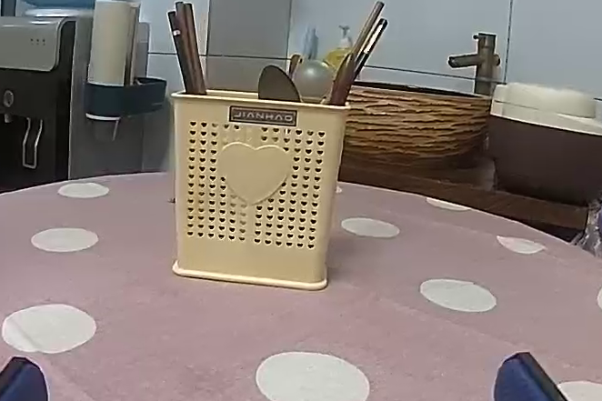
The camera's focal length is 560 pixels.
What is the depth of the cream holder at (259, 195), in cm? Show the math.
Real span ≈ 13.1 cm
Edges: (176, 180), (334, 198)
Span in the image = sqrt((334 - 176)^2 + (198 - 180)^2) = 159 px
Distance = focal length * real span / span in the image = 560 * 13.1 / 159 = 46.1 cm
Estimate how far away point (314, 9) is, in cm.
147.2
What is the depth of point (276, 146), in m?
0.445
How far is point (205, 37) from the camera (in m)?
1.175
